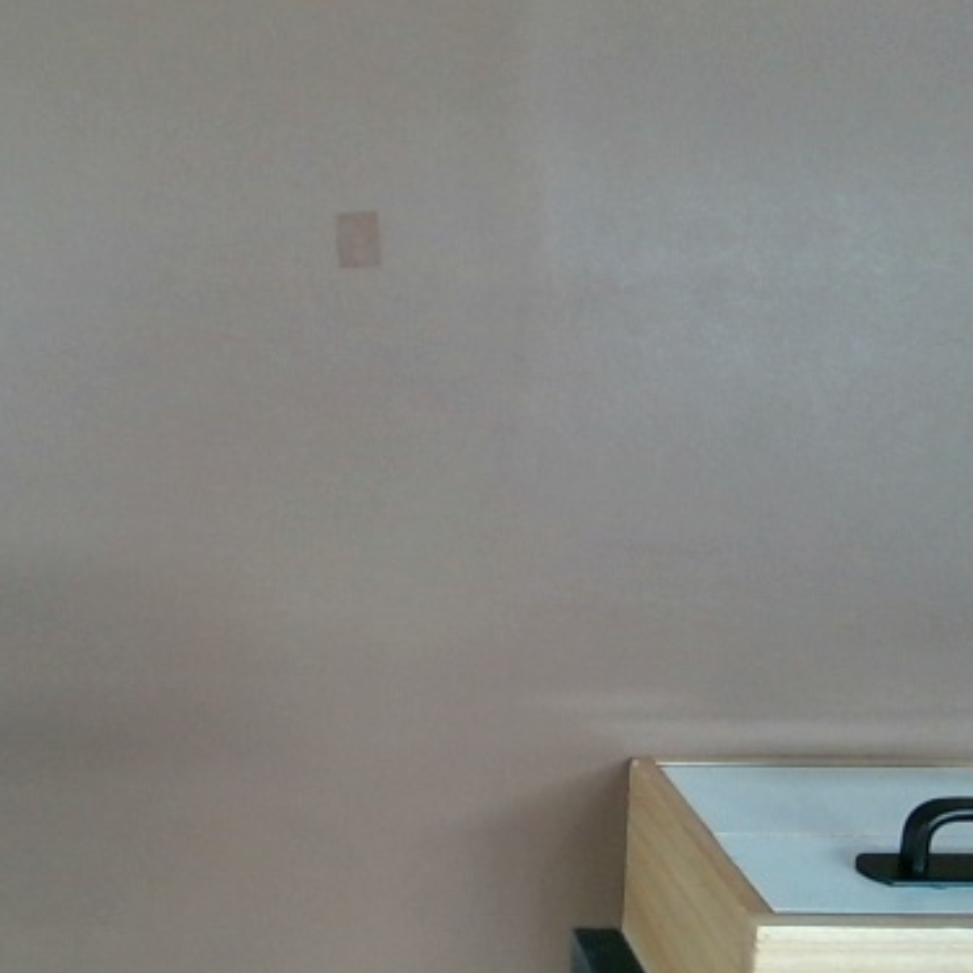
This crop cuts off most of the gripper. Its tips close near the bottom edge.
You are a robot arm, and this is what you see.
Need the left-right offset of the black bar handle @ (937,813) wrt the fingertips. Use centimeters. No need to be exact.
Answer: Looks like 27 centimeters right.
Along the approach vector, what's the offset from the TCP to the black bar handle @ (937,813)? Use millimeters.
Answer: About 266 millimeters, forward only.
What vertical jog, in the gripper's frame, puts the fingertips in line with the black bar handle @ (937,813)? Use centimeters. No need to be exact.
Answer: It's 7 centimeters down in the gripper's frame.
